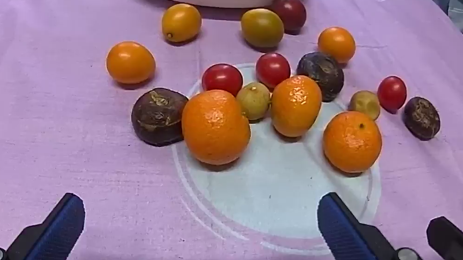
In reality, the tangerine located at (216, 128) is four centimetres wide.
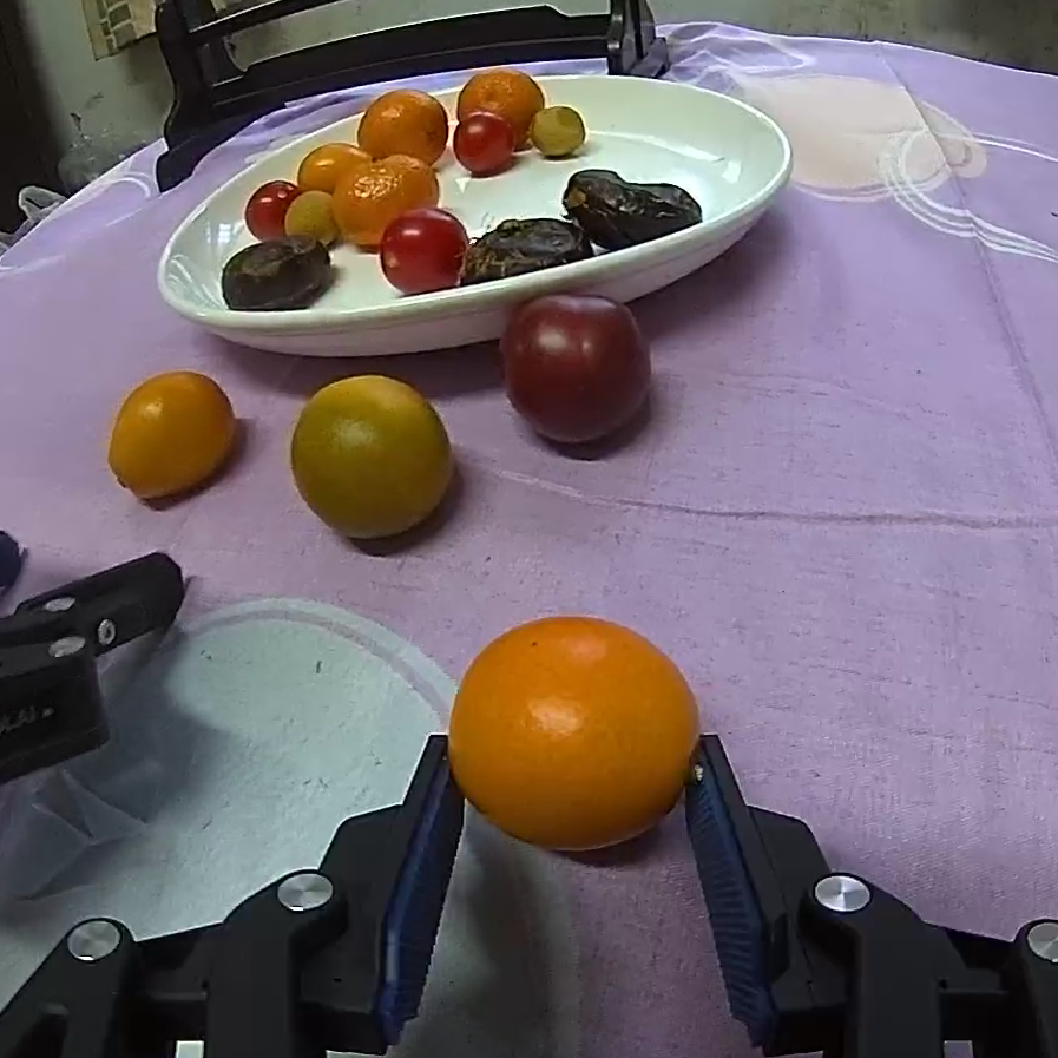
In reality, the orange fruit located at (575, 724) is four centimetres wide.
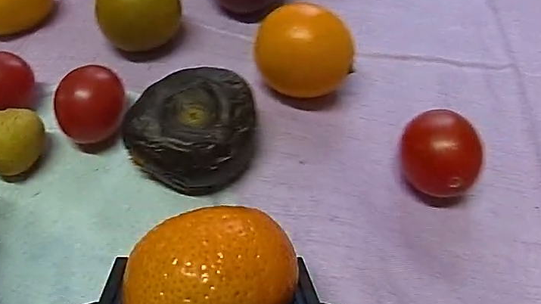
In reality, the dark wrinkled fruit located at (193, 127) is four centimetres wide.
